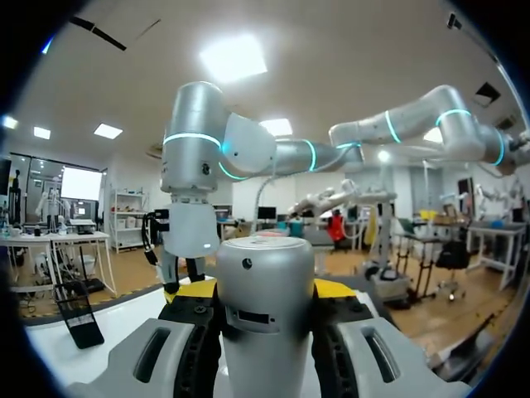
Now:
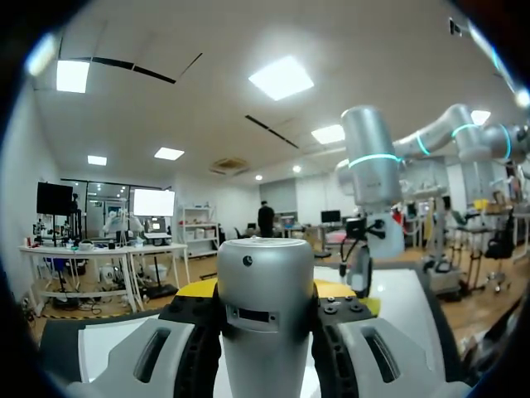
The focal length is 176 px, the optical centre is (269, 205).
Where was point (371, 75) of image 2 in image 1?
[333, 70]
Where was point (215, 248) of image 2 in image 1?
[146, 239]
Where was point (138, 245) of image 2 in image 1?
[62, 232]
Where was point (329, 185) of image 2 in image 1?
[267, 179]
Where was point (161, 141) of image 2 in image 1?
[102, 116]
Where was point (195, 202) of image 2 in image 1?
[128, 187]
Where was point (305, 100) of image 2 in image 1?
[255, 87]
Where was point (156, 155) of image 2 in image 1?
[95, 132]
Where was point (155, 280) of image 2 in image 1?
[82, 273]
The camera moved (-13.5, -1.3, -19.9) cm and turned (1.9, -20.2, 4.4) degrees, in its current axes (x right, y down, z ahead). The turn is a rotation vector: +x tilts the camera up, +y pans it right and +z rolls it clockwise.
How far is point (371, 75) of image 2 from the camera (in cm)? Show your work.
Match in image 1: (333, 70)
Lens distortion: too large to triangulate
Depth by eye ≈ 146.3 cm
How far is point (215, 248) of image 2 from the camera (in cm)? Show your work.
Match in image 1: (146, 239)
Lens distortion: too large to triangulate
Depth by eye ≈ 531.3 cm
